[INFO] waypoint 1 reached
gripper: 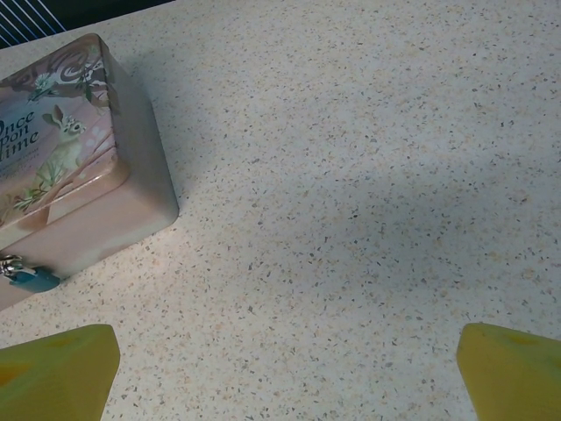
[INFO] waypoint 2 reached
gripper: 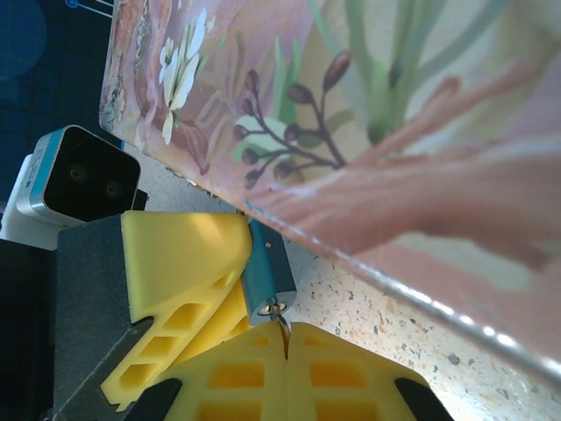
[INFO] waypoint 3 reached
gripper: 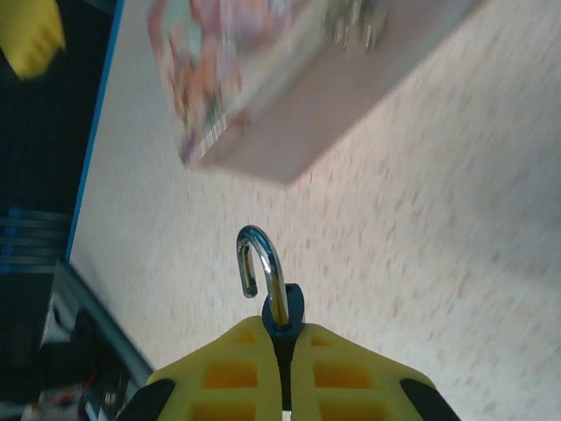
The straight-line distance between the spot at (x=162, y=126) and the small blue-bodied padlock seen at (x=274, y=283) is 405 millimetres.
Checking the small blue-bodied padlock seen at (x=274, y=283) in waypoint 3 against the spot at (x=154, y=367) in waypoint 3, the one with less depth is the small blue-bodied padlock seen at (x=274, y=283) in waypoint 3.
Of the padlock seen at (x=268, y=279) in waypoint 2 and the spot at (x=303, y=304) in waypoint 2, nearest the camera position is the padlock seen at (x=268, y=279) in waypoint 2.
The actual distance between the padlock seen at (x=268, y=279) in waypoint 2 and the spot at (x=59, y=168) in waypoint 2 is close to 108 millimetres.
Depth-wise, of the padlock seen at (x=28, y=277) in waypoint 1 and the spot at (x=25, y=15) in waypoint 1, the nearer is the padlock seen at (x=28, y=277) in waypoint 1.
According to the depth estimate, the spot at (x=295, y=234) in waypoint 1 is 264 millimetres from the camera.
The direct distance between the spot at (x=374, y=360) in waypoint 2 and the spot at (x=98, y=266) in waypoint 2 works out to 77 millimetres.
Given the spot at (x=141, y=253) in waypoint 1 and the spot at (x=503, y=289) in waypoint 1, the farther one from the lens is the spot at (x=141, y=253) in waypoint 1.
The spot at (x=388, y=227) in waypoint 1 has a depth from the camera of 246 millimetres.
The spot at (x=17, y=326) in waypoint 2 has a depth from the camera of 109 millimetres.
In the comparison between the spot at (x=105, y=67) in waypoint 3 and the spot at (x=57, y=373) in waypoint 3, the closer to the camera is the spot at (x=57, y=373) in waypoint 3.
